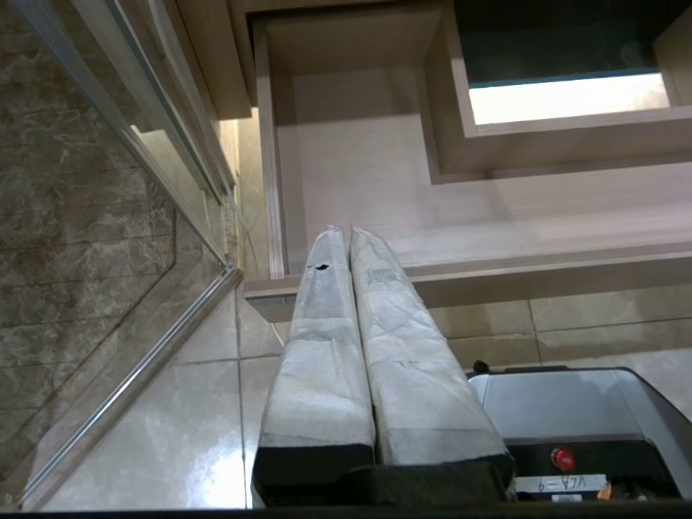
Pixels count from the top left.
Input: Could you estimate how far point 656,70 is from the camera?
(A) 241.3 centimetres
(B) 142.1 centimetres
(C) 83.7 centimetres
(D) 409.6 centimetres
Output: C
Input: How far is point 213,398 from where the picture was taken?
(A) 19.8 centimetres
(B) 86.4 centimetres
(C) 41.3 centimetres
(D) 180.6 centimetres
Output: B
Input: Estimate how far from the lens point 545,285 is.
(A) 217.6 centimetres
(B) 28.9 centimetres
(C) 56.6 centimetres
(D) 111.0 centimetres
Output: C
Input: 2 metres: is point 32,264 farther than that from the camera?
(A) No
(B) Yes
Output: A
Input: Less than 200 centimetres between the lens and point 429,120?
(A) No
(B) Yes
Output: B
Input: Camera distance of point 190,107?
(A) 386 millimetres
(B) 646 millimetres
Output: B
